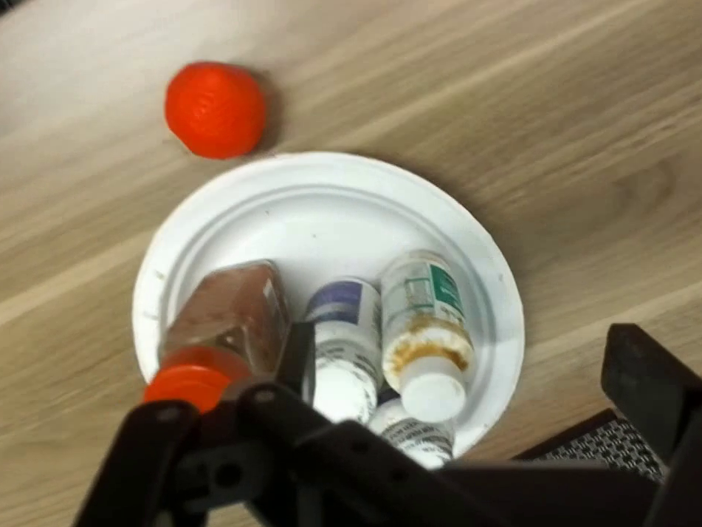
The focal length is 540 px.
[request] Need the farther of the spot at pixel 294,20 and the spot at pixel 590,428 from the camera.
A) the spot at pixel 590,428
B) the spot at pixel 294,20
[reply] A
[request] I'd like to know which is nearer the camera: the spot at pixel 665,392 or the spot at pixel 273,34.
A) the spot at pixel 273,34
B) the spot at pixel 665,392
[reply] B
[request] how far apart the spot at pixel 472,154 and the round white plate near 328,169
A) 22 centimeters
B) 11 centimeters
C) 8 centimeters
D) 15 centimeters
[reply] C
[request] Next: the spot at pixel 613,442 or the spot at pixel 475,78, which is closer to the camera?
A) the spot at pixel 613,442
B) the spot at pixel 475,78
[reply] B
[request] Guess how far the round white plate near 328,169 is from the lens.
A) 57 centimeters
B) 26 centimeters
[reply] B
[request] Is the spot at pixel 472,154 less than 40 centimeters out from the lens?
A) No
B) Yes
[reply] B
